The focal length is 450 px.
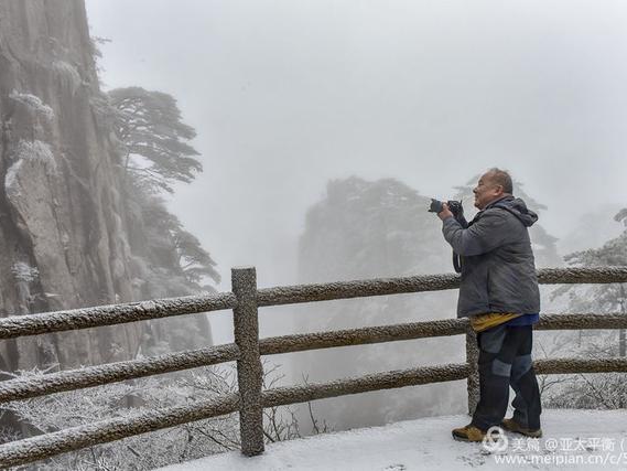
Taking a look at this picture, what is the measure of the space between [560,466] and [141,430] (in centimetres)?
295

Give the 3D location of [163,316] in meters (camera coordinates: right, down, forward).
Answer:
(-1.06, 0.57, 3.22)

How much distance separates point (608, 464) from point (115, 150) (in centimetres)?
2102

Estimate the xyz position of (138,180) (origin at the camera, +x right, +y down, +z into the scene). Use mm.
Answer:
(-10037, -3163, 26108)

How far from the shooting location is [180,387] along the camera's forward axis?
14010 millimetres

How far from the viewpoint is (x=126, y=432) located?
122 inches

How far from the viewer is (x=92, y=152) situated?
1775 cm

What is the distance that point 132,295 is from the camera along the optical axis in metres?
19.4

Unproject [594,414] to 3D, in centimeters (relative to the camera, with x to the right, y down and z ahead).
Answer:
(253, 161, 397)

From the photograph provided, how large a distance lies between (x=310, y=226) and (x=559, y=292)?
57961mm

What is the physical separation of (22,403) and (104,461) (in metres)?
7.76

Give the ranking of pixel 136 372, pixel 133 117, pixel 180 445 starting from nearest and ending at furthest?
pixel 136 372, pixel 180 445, pixel 133 117

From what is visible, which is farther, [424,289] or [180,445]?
[180,445]

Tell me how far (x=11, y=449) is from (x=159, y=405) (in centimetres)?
1165

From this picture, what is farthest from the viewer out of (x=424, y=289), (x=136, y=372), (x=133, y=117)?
(x=133, y=117)

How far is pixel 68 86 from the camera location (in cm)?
1693

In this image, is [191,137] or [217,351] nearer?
[217,351]

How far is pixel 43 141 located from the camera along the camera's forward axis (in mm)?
14955

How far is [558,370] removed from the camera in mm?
3949

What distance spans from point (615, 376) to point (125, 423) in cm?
917

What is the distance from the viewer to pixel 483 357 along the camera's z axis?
11.2 feet

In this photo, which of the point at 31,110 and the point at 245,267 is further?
the point at 31,110

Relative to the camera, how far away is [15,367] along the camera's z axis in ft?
40.5
